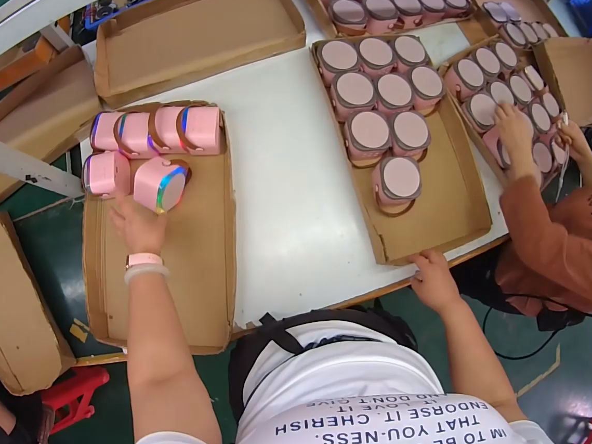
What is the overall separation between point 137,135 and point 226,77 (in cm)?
24.0

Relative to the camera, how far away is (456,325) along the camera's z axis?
0.447 meters

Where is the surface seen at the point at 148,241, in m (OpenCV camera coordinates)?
(-0.228, 0.031, 0.459)

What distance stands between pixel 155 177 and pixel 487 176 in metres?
0.750

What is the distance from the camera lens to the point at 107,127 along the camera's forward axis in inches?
22.15

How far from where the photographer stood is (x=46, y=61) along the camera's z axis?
1.889 feet

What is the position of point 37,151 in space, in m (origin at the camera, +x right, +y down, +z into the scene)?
(-0.593, -0.159, 0.548)

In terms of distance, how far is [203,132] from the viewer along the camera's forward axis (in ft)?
1.907

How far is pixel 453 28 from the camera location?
29.04 inches

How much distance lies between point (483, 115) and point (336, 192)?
0.408m

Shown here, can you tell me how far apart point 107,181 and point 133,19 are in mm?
512

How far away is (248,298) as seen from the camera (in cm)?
63.1

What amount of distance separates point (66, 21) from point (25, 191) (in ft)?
1.813

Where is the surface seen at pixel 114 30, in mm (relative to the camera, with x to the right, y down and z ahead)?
(-487, -527, 656)

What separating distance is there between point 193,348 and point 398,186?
49.1 centimetres

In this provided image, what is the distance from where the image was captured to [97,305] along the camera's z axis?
57.0cm

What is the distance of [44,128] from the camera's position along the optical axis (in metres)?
0.558

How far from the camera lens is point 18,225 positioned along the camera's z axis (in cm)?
61.2
